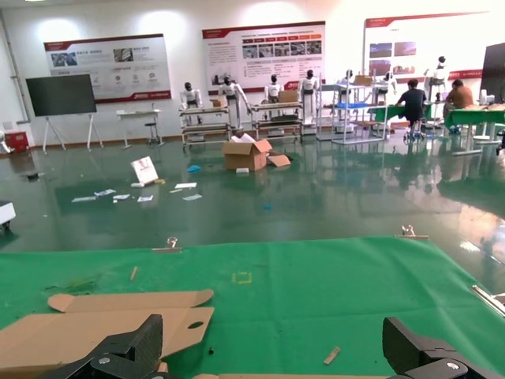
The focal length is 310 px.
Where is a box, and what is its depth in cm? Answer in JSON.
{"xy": [241, 154], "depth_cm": 420.0}
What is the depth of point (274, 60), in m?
6.639
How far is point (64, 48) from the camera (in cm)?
620.3
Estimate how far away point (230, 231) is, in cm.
277.1
